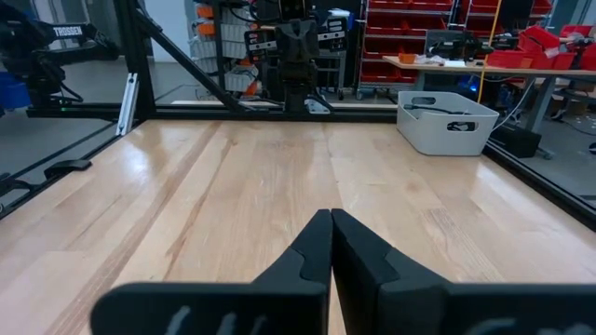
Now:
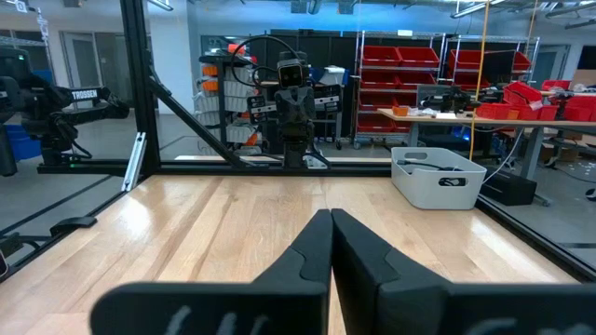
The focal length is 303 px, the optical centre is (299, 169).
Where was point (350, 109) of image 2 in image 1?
[354, 56]
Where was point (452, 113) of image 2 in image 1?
[461, 61]
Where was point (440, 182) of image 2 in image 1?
[448, 127]
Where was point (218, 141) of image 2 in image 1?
[215, 84]
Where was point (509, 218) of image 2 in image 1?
[518, 163]
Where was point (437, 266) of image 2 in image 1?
[441, 210]
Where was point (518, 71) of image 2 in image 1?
[536, 15]
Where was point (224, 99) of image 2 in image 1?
[222, 43]
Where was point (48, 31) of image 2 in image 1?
out of view
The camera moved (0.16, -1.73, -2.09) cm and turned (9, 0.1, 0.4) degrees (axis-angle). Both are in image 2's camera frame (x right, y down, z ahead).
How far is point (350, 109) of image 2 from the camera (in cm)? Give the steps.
In image 1: (354, 56)
Lens distortion: small
Without the rotation = (354, 56) rotated by (-9, -0.1, -0.4) degrees = (350, 107)
Parallax in y = 107 - 109 = -2 px, too small to triangulate
Depth ≈ 456.9 cm
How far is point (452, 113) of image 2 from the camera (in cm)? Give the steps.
In image 1: (461, 61)
Lens distortion: small
Without the rotation = (461, 61) rotated by (-9, -0.1, -0.4) degrees = (453, 111)
Parallax in y = 111 - 113 = -2 px, too small to triangulate
Depth ≈ 267.4 cm
